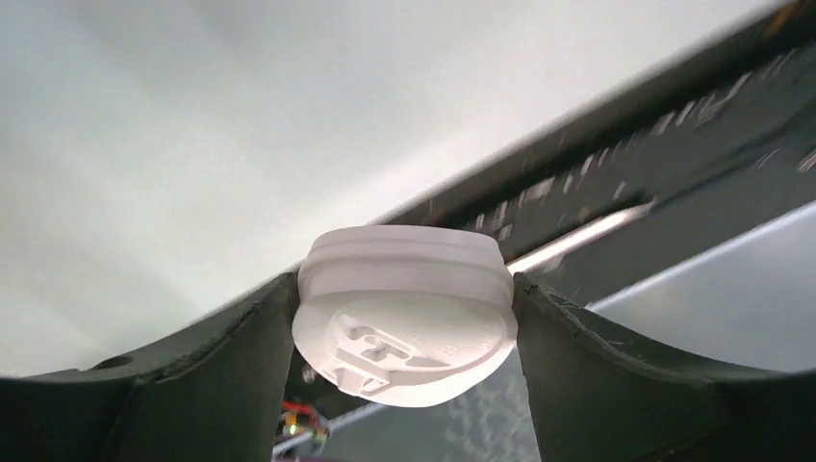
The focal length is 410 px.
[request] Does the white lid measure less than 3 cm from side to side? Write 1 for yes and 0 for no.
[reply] 0
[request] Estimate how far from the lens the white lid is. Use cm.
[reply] 13.3 cm.
